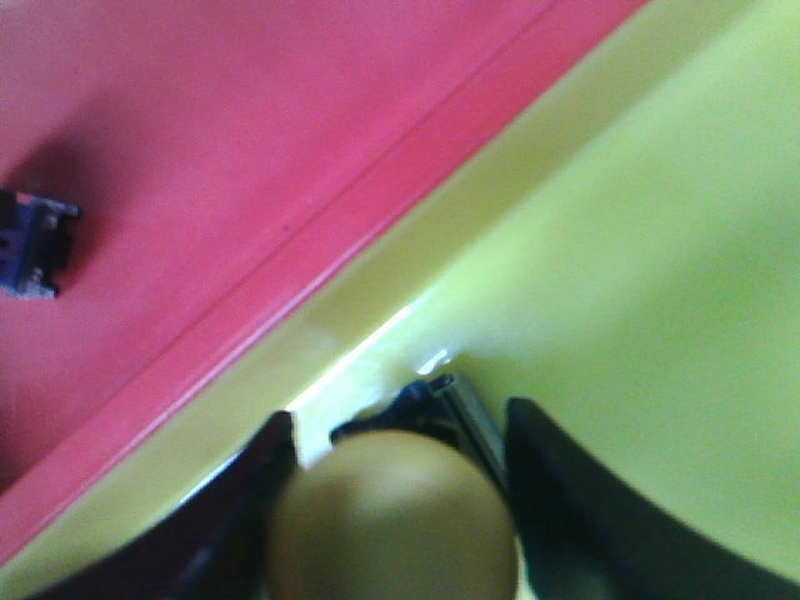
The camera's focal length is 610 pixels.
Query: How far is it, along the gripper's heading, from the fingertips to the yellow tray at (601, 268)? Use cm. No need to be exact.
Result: 5 centimetres.
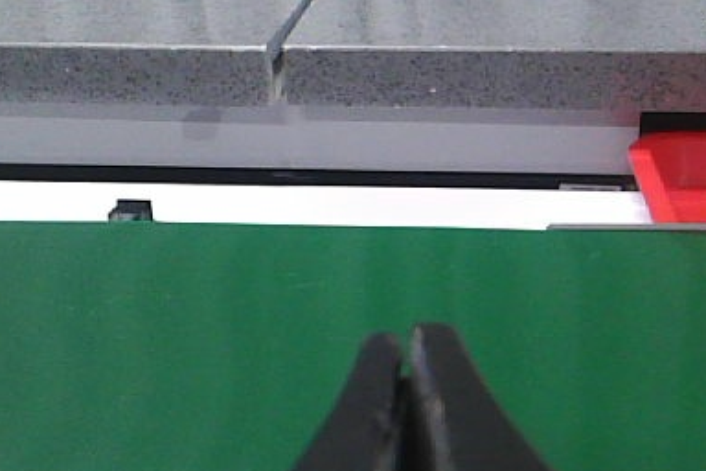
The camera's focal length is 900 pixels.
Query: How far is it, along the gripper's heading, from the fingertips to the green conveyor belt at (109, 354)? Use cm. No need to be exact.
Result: 17 centimetres.
